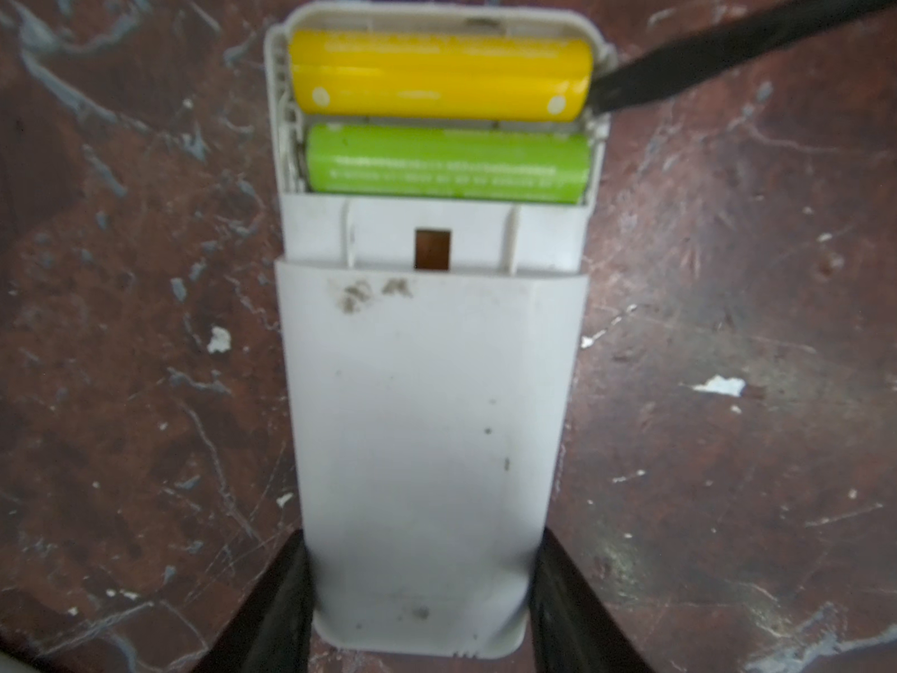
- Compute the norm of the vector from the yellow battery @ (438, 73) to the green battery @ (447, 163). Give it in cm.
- Close to 1.1 centimeters.
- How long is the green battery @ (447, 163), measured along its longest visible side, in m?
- It's 0.043 meters long.
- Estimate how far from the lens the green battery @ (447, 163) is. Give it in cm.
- The depth is 5.8 centimeters.
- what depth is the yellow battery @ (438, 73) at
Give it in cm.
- Maybe 5.4 centimeters.
